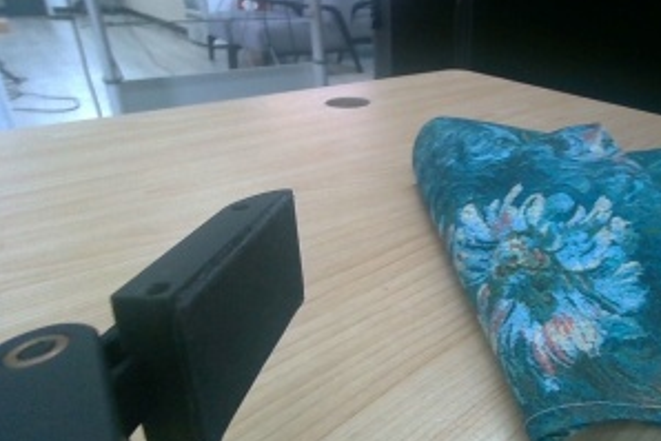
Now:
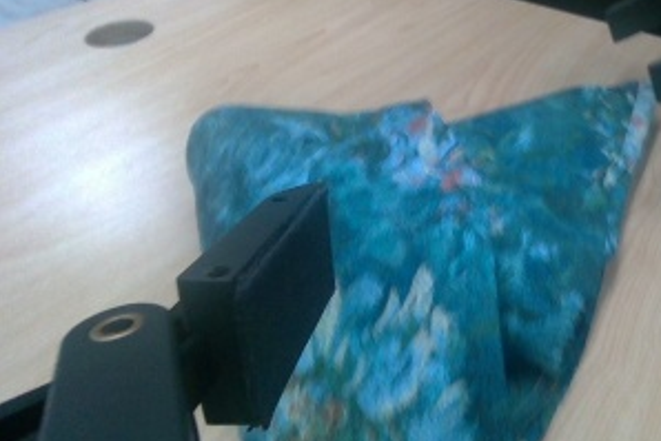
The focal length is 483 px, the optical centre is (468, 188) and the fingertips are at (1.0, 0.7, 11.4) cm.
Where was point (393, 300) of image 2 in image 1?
[581, 210]
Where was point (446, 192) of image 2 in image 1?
[618, 163]
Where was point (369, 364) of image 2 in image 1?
[564, 241]
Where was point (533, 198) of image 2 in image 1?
out of view
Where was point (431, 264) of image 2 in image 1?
[609, 196]
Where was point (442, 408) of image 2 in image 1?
[621, 272]
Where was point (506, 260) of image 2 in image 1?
out of view
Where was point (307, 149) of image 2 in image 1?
[504, 145]
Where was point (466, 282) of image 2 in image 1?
[638, 205]
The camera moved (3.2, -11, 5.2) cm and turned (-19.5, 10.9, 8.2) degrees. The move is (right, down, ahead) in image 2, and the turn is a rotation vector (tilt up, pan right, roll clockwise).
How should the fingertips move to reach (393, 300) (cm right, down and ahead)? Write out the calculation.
Match in image 1: (581, 210)
Lens distortion: small
With the camera's turn undone = (581, 210) rotated by (19.5, -10.9, -8.2) degrees = (480, 33)
Disparity in y = 33 - 300 = -267 px
Pixels from centre = 33 - 188 = -155 px
Depth = (focal length · move down - pixels from centre · move ahead) / disparity = (483 · (-11) - (-155) · 5.2) / (-267) = (-5313 - (-806)) / (-267) = -4507 / (-267) = 16.9 cm
Right of the camera = (x - centre x) · depth / focal length = (393 - 468) · 16.9 / 483 = -2.6 cm
Down from the camera = (y - centre y) · depth / focal length = (300 - 188) · 16.9 / 483 = 3.9 cm
Offset = (right, down, depth) - fingertips = (-2.6, 3.9, 16.9) - (1.0, 0.7, 11.4) = (-3.6, 3.2, 5.5) cm
Is that point where the fingertips would close? no
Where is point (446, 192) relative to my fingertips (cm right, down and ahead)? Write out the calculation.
Match in image 1: (618, 163)
Lens distortion: small
With the camera's turn undone = (618, 163) rotated by (19.5, -10.9, -8.2) degrees = (512, -23)
Disparity in y = -23 - 192 = -215 px
Pixels from centre = -23 - 188 = -211 px
Depth = (focal length · move down - pixels from centre · move ahead) / disparity = (483 · (-11) - (-211) · 5.2) / (-215) = (-5313 - (-1097.2)) / (-215) = -4215.8 / (-215) = 19.6 cm
Right of the camera = (x - centre x) · depth / focal length = (446 - 468) · 19.6 / 483 = -0.9 cm
Down from the camera = (y - centre y) · depth / focal length = (192 - 188) · 19.6 / 483 = 0.2 cm
Offset = (right, down, depth) - fingertips = (-0.9, 0.2, 19.6) - (1.0, 0.7, 11.4) = (-1.9, -0.5, 8.2) cm
Is that point where the fingertips would close? no
